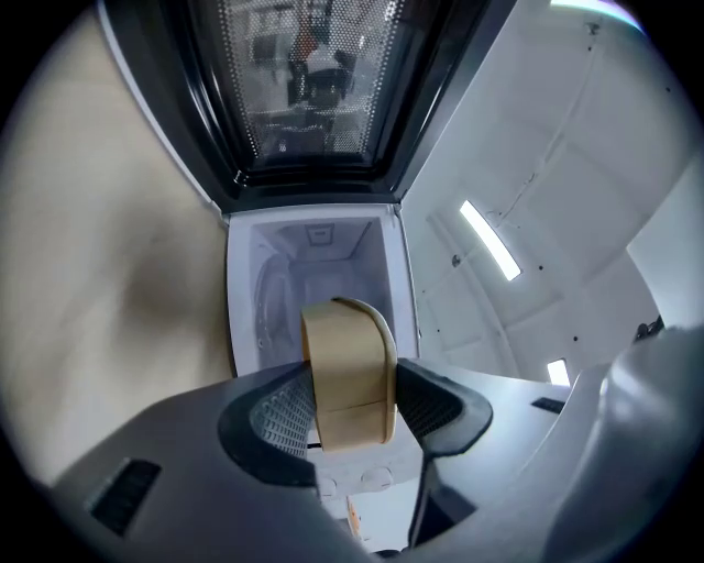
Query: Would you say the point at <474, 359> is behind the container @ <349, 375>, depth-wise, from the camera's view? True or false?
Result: true
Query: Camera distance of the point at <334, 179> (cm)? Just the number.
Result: 16.7
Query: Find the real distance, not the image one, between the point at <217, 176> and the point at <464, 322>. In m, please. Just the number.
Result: 3.749
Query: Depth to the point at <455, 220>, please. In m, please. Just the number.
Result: 2.828
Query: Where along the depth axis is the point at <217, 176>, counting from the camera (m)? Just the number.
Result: 0.123
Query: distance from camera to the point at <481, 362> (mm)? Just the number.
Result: 2487
